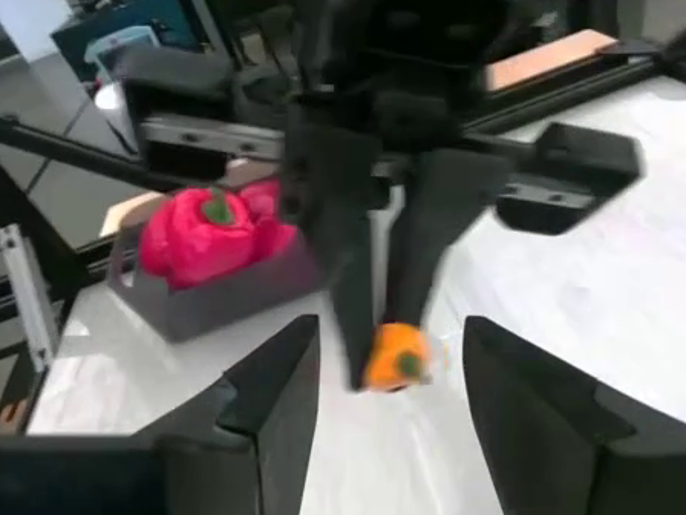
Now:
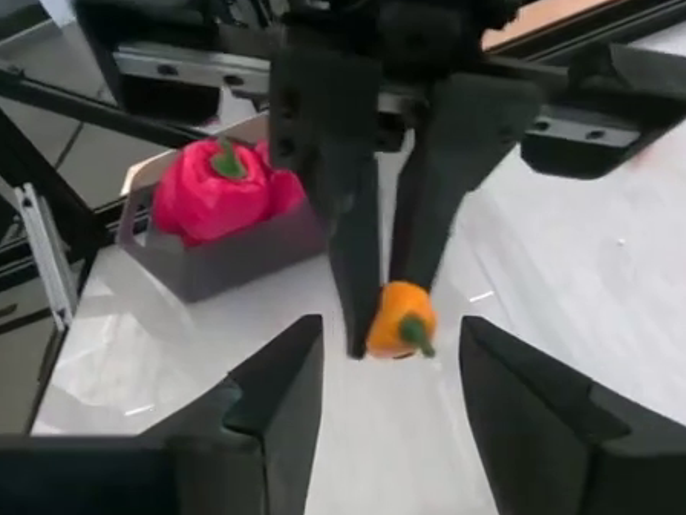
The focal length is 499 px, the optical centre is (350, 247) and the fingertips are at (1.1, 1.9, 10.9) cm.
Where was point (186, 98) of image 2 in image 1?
[201, 161]
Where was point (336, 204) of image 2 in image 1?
[338, 256]
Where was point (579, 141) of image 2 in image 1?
[542, 203]
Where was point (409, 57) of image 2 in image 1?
[399, 133]
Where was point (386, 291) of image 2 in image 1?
[380, 331]
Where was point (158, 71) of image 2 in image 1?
[181, 138]
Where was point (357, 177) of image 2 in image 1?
[356, 232]
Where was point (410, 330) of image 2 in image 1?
[406, 364]
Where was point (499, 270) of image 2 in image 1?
[468, 308]
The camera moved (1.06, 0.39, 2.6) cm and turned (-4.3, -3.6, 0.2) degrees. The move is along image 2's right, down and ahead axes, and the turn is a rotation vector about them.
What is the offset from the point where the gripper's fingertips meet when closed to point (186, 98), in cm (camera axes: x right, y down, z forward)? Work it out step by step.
In image 1: (201, 161)
Lens distortion: small
With the camera's turn undone = (201, 161) rotated by (4.3, 3.6, -0.2) degrees = (232, 124)
Shift in x = 232 - 186 = 46 px
Pixels from centre = 232 - 350 = -118 px
Depth = (focal length * move right - pixels from centre * move ahead) / shift = (499 * 1.06 - (-118) * 2.6) / 46 = (528.94 - (-306.8)) / 46 = 835.74 / 46 = 18.2 cm
Right of the camera = (x - centre x) * depth / focal length = (186 - 350) * 18.2 / 499 = -6.0 cm
Down from the camera = (y - centre y) * depth / focal length = (98 - 247) * 18.2 / 499 = -5.4 cm
From the fingertips = (right, down, depth) - fingertips = (-6.0, -5.4, 18.2) - (1.1, 1.9, 10.9) = (-7.1, -7.3, 7.3) cm
Between the fingers? no
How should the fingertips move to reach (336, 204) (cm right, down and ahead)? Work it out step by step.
In image 1: (338, 256)
Lens distortion: small
With the camera's turn undone = (338, 256) rotated by (4.3, 3.6, -0.2) degrees = (369, 218)
Shift in x = 369 - 336 = 33 px
Pixels from centre = 369 - 350 = 19 px
Depth = (focal length * move right - pixels from centre * move ahead) / shift = (499 * 1.06 - 19 * 2.6) / 33 = (528.94 - 49.4) / 33 = 479.54 / 33 = 14.5 cm
Right of the camera = (x - centre x) * depth / focal length = (336 - 350) * 14.5 / 499 = -0.4 cm
Down from the camera = (y - centre y) * depth / focal length = (204 - 247) * 14.5 / 499 = -1.2 cm
From the fingertips = (right, down, depth) - fingertips = (-0.4, -1.2, 14.5) - (1.1, 1.9, 10.9) = (-1.5, -3.1, 3.6) cm
Between the fingers? no
